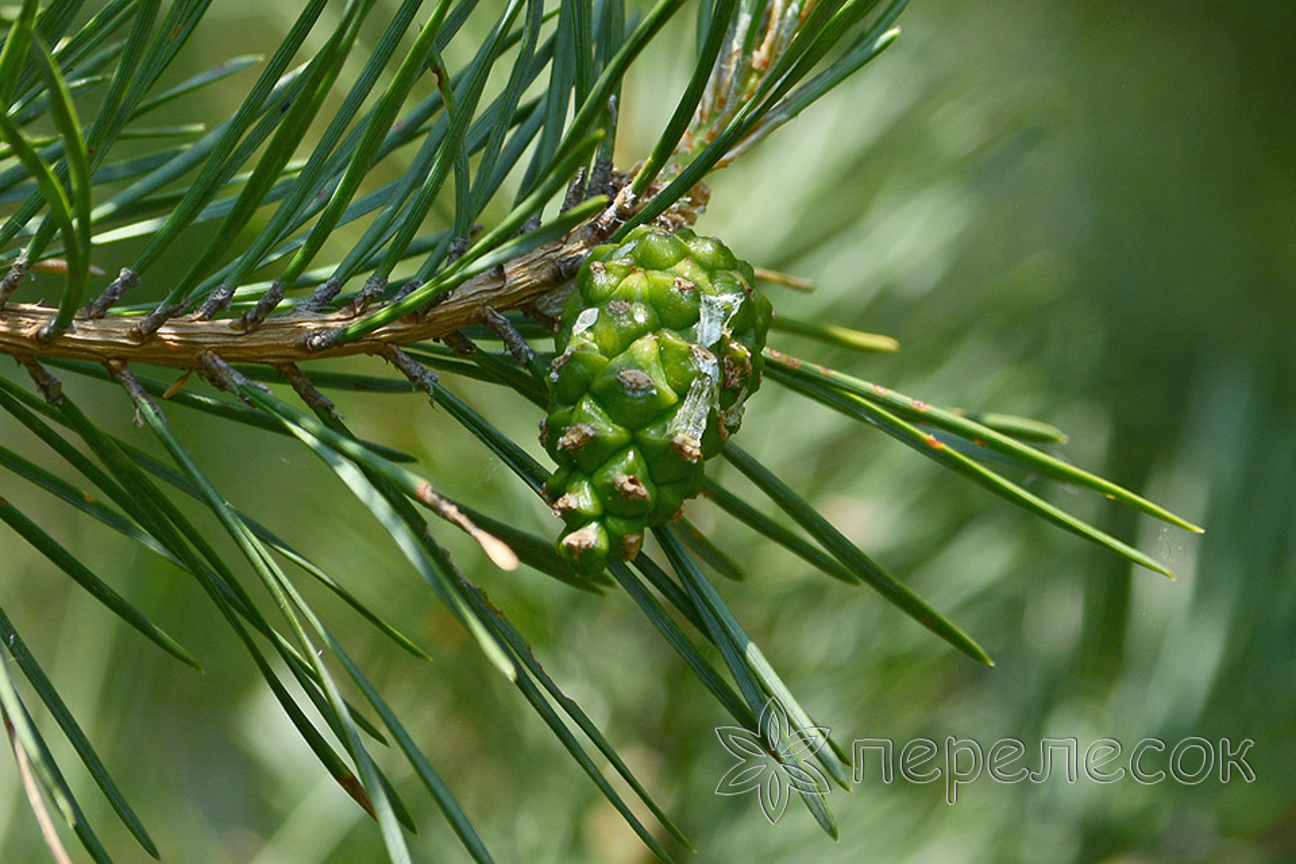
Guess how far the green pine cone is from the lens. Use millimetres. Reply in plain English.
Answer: 140 mm from the camera.
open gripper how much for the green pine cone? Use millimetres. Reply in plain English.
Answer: It's about 18 mm across.
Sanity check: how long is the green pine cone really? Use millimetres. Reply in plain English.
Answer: Roughly 34 mm.
